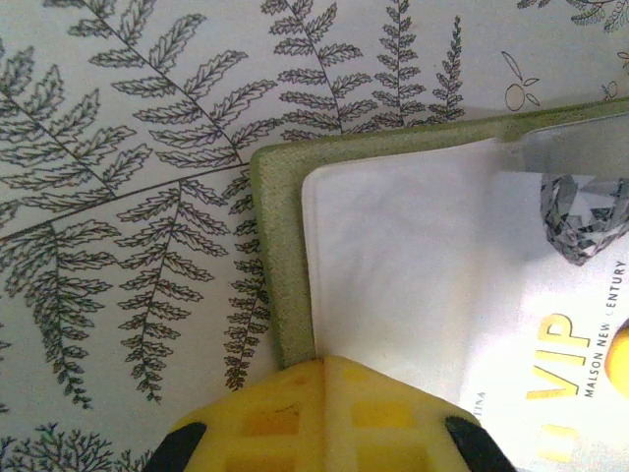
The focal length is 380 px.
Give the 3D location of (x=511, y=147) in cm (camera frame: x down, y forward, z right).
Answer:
(-2.4, 10.1, 5.2)

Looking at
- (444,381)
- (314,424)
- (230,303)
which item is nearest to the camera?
(314,424)

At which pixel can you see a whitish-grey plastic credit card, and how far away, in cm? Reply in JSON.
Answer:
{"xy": [393, 256], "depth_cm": 9.1}

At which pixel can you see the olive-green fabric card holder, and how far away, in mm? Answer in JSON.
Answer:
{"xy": [280, 256], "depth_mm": 82}

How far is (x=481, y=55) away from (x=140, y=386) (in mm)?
118

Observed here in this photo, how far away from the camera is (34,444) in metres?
0.070

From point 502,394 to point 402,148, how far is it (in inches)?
2.99

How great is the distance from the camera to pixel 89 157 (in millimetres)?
68

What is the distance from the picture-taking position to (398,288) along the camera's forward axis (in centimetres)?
9.3

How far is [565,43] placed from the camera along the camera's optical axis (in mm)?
121

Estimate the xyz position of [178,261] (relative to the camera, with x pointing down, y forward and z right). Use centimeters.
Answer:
(0.5, 7.7, -2.8)

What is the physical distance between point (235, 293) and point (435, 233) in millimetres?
50

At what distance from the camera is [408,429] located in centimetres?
6.1

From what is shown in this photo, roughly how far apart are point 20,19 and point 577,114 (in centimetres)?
13.7

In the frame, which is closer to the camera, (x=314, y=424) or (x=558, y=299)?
(x=314, y=424)

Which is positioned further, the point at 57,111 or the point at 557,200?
the point at 557,200

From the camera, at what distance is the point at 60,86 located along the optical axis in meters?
0.064

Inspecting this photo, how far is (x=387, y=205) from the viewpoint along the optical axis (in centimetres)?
8.8

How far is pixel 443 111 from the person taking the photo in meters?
0.102
